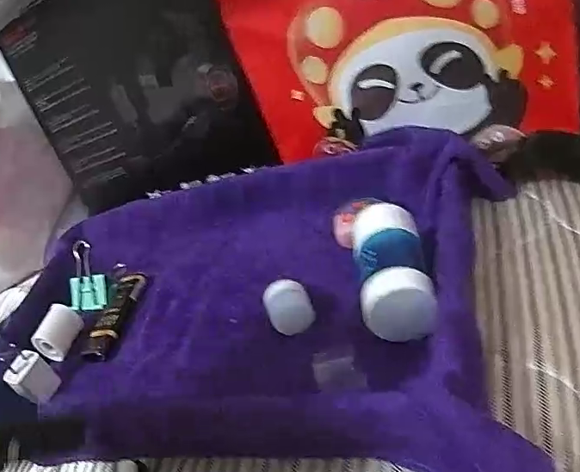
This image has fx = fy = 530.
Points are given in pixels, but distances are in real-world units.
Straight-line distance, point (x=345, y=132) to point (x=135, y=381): 0.221 m.
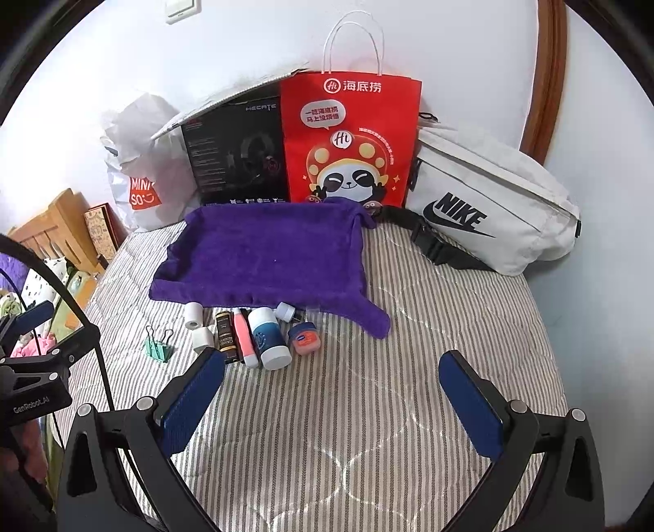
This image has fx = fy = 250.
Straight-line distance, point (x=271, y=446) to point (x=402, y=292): 0.279 m.
